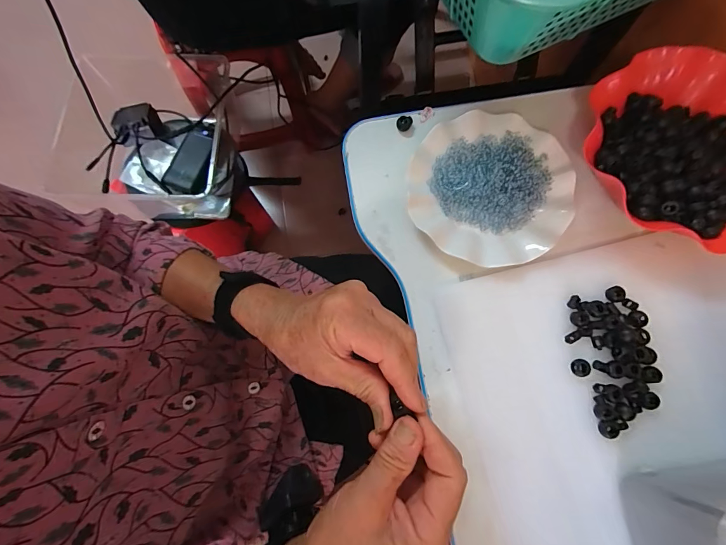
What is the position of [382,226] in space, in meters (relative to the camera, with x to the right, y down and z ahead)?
(0.023, -0.054, 0.424)

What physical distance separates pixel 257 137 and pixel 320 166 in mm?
231

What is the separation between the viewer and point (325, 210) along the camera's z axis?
45.14 inches

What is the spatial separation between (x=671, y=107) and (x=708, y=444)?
0.37 m

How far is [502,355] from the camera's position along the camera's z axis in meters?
0.38

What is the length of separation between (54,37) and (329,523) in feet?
7.69

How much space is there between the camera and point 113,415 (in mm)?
260

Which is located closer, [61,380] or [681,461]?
[61,380]

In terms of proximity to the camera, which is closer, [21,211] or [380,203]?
[21,211]

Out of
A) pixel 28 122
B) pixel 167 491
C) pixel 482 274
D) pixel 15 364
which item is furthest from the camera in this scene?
pixel 28 122

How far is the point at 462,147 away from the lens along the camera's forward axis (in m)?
0.43

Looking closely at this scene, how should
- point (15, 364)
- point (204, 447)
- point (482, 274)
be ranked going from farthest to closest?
point (482, 274) > point (204, 447) > point (15, 364)

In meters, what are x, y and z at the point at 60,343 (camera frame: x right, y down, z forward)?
(-0.194, 0.045, 0.231)

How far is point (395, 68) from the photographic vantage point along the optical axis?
122.3 centimetres

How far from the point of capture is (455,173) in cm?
42.1

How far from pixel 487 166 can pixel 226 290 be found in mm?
313

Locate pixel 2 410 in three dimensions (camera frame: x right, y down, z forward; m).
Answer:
(-0.184, 0.071, 0.184)

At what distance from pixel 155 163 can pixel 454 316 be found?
0.73 m

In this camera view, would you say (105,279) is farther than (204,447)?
No

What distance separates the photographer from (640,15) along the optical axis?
0.50 m

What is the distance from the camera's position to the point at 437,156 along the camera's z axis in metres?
0.42

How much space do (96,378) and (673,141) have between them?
0.58m

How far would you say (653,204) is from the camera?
368 mm
